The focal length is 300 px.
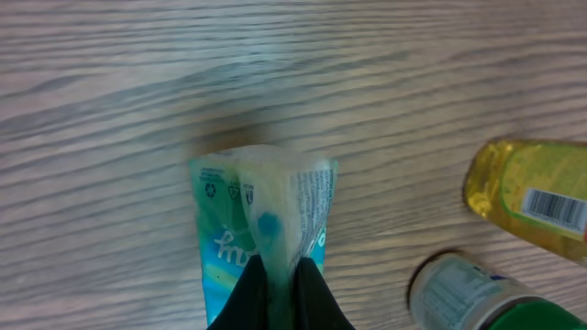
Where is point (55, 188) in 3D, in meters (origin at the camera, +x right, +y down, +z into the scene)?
(-0.128, 0.013, 0.160)

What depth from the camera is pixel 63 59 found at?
5.95 inches

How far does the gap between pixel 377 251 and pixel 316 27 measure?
151mm

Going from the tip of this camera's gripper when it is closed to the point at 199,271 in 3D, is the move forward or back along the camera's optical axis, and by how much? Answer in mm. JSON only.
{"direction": "forward", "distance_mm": 88}

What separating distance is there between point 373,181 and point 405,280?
8.1cm

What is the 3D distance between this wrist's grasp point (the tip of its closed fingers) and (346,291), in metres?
0.130

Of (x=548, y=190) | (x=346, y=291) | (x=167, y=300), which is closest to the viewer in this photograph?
(x=548, y=190)

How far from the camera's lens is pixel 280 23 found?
16.9 centimetres

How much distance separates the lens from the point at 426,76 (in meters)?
0.192

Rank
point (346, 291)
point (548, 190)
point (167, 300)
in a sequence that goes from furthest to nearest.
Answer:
point (346, 291) → point (167, 300) → point (548, 190)

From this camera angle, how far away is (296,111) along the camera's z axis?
0.588ft

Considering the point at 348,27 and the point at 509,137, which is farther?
the point at 509,137

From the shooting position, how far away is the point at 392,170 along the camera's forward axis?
0.198m

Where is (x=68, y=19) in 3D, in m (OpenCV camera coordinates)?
(-0.112, -0.073, 0.149)

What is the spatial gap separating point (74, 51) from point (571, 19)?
0.316 metres

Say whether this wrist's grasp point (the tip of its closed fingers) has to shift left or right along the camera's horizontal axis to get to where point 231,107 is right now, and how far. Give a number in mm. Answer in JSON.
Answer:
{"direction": "left", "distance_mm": 34}

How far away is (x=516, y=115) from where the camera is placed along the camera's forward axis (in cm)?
21.1

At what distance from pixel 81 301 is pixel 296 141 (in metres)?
0.158

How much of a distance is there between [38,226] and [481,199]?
268 millimetres

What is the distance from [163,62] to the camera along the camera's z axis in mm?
161

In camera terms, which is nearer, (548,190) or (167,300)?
(548,190)

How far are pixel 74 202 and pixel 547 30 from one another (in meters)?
0.321

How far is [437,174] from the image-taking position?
20.6cm

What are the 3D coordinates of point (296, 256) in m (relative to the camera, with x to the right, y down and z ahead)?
(0.002, 0.026, 0.084)

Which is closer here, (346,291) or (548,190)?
(548,190)

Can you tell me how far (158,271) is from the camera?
0.585ft

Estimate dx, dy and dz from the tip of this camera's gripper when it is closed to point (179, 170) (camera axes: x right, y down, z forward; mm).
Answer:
(-64, -31, 76)
